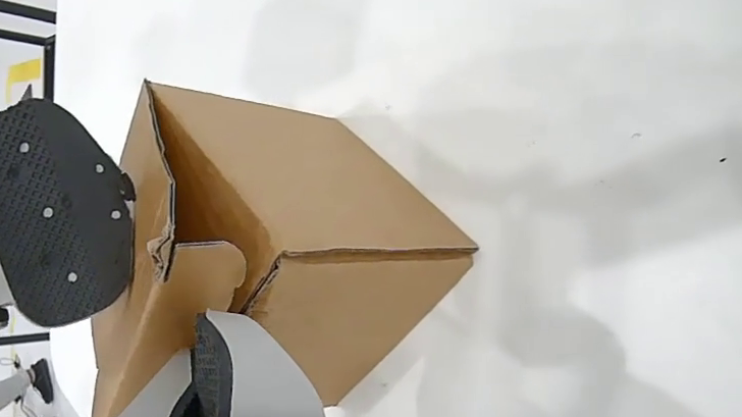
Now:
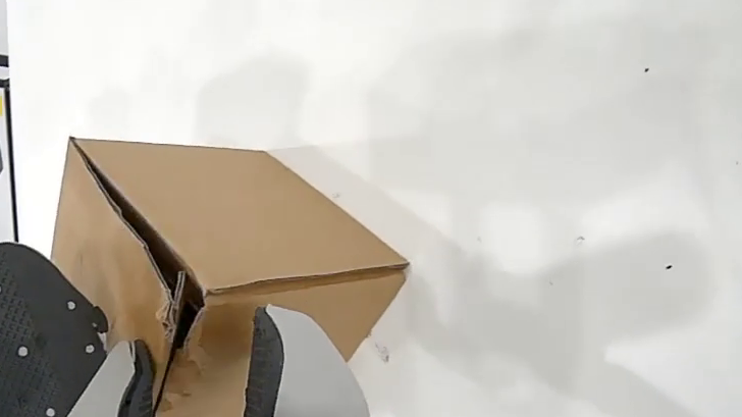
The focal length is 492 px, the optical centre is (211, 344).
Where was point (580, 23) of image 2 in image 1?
out of view
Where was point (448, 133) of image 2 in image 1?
[507, 38]
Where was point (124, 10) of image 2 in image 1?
out of view
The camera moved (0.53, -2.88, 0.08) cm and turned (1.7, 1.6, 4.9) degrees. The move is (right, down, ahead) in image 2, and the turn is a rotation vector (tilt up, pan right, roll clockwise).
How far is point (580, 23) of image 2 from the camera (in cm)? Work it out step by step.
Match in image 1: out of view, so can't triangulate
Depth ≈ 10.0 cm
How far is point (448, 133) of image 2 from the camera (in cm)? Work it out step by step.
Match in image 1: (507, 38)
Lens distortion: too large to triangulate
Depth ≈ 13.0 cm
